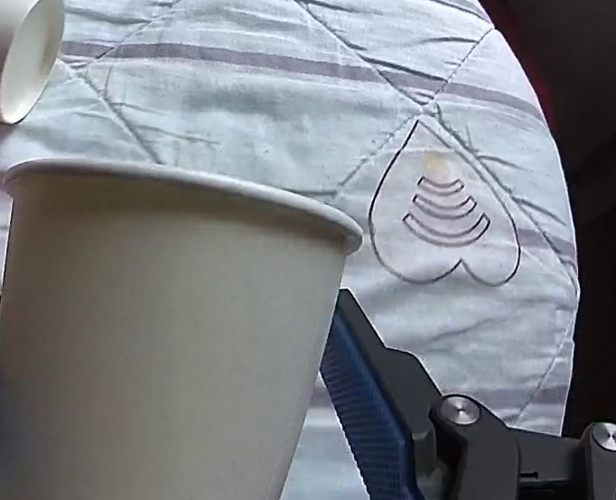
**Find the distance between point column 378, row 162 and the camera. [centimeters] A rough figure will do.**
Its depth is about 21 centimeters.

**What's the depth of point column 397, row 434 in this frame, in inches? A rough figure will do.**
Its depth is about 3 inches.

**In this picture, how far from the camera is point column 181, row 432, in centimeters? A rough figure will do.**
That's 8 centimeters.

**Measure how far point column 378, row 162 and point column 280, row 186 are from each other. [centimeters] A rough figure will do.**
Best guess: 4 centimeters.

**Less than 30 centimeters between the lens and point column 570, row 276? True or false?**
True

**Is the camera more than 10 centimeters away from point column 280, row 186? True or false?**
True

